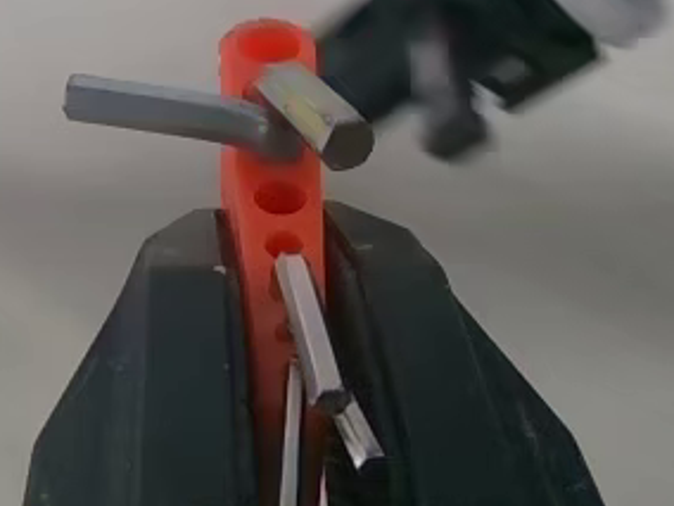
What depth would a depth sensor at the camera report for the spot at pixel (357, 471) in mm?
67 mm

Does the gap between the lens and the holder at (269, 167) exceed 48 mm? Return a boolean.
True

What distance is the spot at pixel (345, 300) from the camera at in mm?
79 mm

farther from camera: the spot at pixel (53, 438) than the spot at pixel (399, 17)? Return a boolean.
False

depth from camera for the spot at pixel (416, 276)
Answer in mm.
80 mm

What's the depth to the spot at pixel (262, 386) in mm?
77 mm

